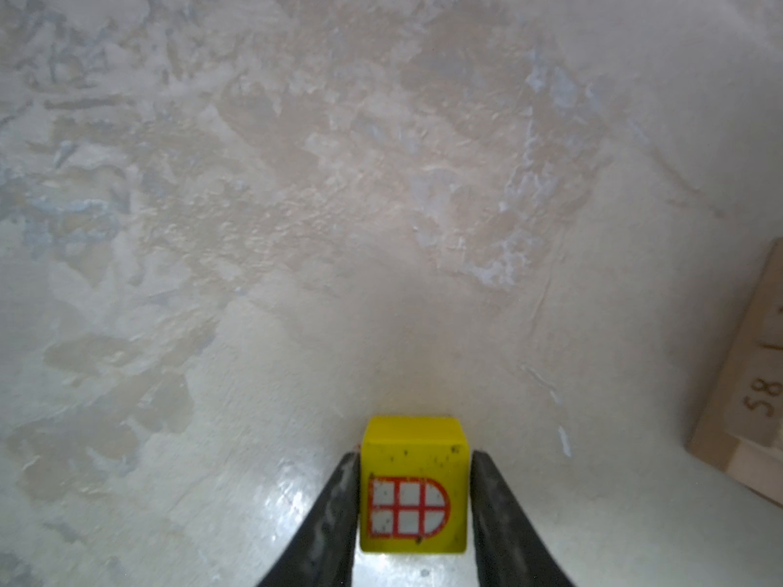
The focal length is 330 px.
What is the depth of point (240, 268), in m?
0.107
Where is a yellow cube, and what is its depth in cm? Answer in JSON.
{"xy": [413, 451], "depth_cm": 8.8}
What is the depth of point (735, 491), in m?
0.111
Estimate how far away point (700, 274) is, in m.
0.111
